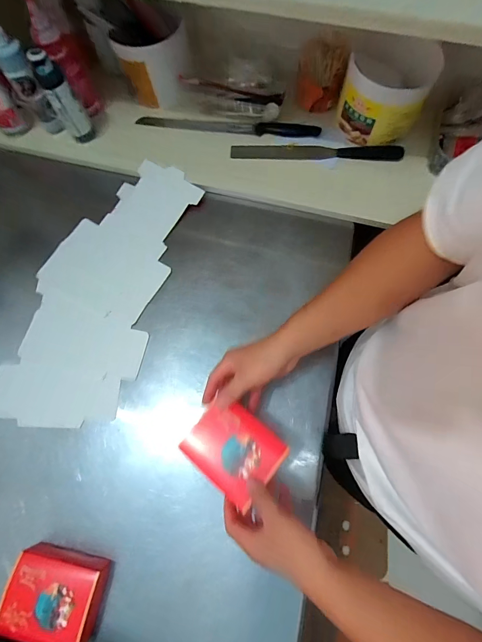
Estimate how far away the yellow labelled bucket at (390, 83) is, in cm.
57.3
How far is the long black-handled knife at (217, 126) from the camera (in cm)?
62.1
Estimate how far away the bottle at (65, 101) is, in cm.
55.3
